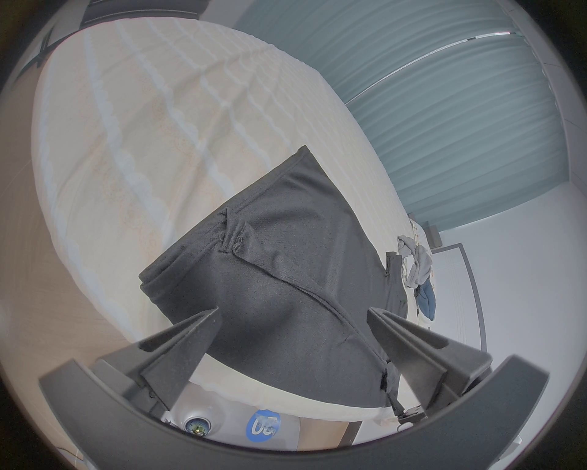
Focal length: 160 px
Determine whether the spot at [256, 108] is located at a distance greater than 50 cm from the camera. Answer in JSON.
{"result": false}

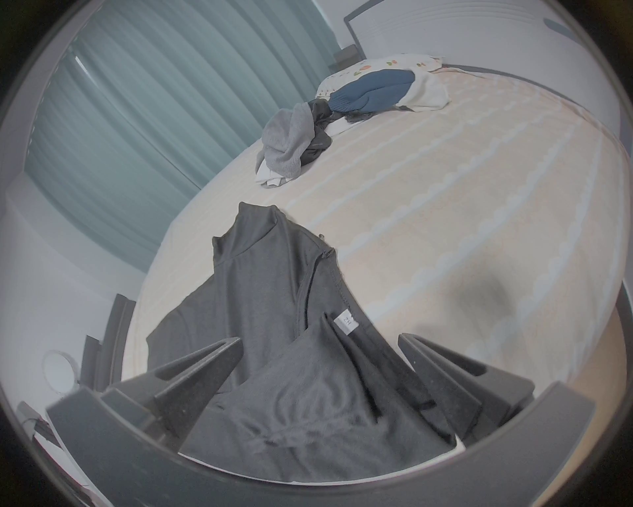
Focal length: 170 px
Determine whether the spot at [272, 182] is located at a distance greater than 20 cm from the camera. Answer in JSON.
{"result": true}

